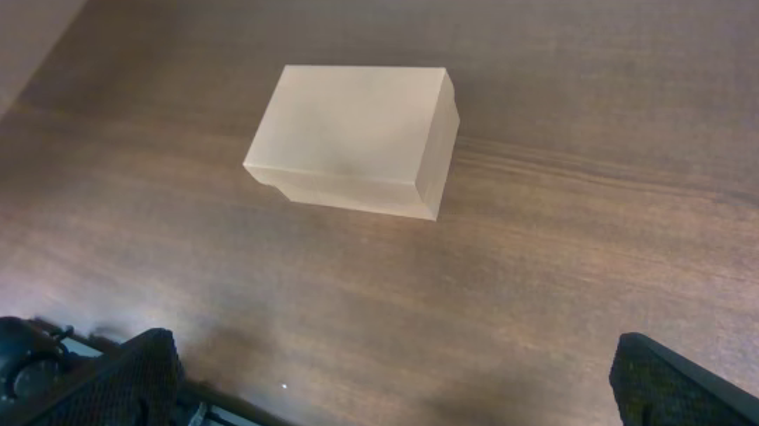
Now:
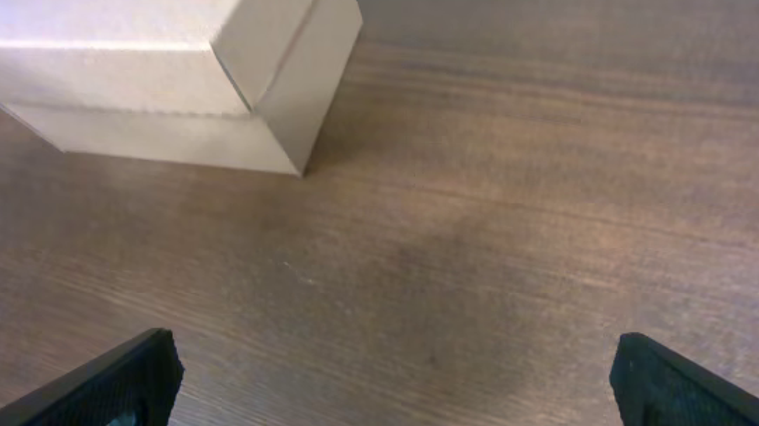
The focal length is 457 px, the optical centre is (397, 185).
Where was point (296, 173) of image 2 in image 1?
[434, 219]
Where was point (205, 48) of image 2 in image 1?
[411, 183]
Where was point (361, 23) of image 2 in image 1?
[459, 124]
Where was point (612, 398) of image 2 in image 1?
[593, 331]
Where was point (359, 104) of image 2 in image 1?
[463, 177]
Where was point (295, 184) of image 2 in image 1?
[432, 225]
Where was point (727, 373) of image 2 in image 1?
[644, 321]
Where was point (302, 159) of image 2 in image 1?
[436, 212]
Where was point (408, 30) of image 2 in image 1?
[487, 127]
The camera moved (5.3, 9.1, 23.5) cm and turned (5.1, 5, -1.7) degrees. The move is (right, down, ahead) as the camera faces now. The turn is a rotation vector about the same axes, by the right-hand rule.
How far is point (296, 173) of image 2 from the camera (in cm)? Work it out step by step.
Same point in image 1: (434, 219)
Lens distortion: small
Without the rotation = (434, 219) rotated by (-5.1, -5, 1.7) degrees = (393, 261)
Parallax in x = 393 - 296 = 97 px
Pixels from centre = 393 - 397 = -4 px
Depth = (focal length * move right - pixels from centre * move ahead) / parallax = (457 * 5.3 - (-4) * 23.5) / 97 = (2422.1 - (-94)) / 97 = 2516.1 / 97 = 25.9 cm
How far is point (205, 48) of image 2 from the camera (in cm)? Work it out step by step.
Same point in image 1: (411, 183)
Lens distortion: small
Without the rotation = (411, 183) rotated by (-5.1, -5, 1.7) degrees = (370, 224)
Parallax in y = 224 - 48 = 176 px
Pixels from centre = 224 - 185 = 39 px
Depth = (focal length * move down - pixels from centre * move ahead) / parallax = (457 * 9.1 - 39 * 23.5) / 176 = (4158.7 - 916.5) / 176 = 3242.2 / 176 = 18.4 cm
